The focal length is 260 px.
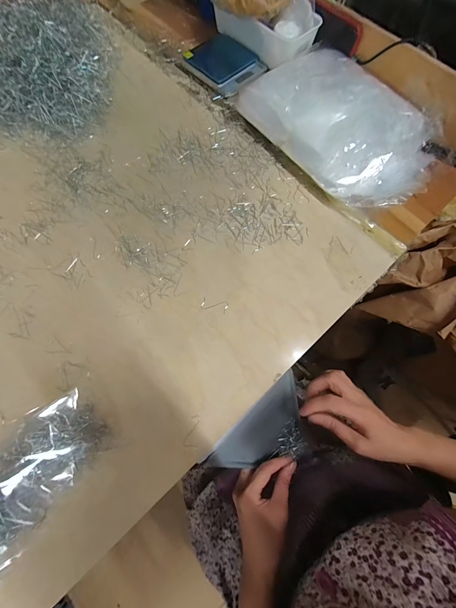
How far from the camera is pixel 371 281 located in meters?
0.368

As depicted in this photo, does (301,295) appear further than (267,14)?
No

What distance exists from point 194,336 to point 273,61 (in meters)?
0.500

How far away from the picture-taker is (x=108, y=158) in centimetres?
42.2

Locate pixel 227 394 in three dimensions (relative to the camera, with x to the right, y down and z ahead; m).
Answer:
(0.000, 0.109, 0.318)

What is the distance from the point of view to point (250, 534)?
30.1cm

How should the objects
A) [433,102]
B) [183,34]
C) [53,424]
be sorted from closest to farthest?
[53,424], [433,102], [183,34]

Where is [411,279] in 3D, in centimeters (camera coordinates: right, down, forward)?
(31.1, -4.2, 44.9)

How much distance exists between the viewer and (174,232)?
0.383m

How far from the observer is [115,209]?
15.52 inches

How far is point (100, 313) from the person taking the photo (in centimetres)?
34.5

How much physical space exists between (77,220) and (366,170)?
42.4 cm

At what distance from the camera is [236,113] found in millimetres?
451

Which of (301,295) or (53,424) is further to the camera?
(301,295)

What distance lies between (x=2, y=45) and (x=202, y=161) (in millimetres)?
348

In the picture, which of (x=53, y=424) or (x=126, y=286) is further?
(x=126, y=286)

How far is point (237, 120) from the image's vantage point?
0.448 metres

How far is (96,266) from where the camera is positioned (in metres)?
0.364

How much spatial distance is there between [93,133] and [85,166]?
0.070m

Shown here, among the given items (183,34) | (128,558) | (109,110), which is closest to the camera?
(109,110)

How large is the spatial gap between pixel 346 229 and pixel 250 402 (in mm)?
281

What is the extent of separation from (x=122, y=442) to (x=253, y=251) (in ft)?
0.946

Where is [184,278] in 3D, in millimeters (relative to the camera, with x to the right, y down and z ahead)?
(-59, -35, 361)
